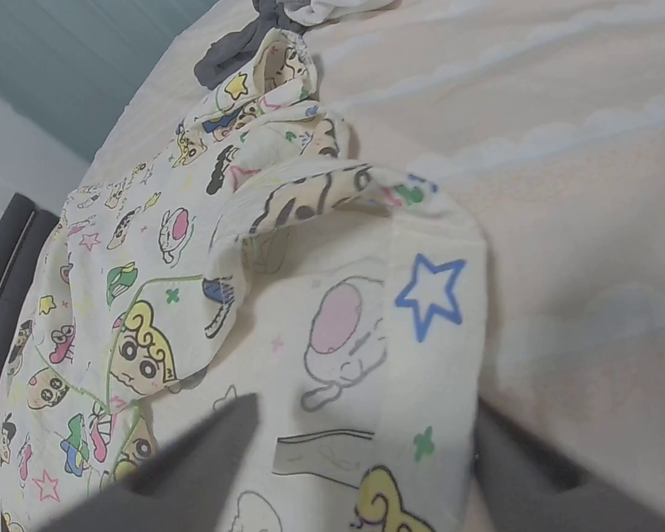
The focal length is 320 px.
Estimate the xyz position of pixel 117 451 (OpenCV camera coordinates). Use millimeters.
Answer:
(-121, 107, 146)

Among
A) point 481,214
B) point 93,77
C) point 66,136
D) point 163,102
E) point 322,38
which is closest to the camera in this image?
point 481,214

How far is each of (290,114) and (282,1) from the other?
0.657ft

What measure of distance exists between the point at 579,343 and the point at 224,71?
0.382 metres

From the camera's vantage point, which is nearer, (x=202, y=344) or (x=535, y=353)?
(x=535, y=353)

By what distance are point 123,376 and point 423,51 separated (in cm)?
25.2

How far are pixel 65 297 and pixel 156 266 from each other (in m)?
0.154

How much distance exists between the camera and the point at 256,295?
0.142 meters

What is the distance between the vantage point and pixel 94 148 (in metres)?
1.722

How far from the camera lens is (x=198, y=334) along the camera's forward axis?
138mm

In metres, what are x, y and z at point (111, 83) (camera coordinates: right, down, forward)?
(-1.223, -0.961, 1.346)

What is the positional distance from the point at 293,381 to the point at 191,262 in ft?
0.351

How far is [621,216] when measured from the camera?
0.267 ft

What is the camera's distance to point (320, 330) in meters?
0.121

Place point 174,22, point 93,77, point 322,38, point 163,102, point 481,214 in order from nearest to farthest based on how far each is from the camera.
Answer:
1. point 481,214
2. point 322,38
3. point 163,102
4. point 174,22
5. point 93,77

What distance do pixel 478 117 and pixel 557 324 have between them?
9.9 centimetres

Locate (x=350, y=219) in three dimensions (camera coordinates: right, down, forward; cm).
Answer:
(0.8, -1.9, 13.0)

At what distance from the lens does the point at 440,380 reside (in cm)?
8.7

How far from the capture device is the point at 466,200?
0.379 feet

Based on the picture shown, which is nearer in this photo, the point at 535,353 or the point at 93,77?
the point at 535,353

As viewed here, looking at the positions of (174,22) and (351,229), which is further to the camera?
(174,22)

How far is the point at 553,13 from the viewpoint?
12.6 cm

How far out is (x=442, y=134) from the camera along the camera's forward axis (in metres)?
0.136
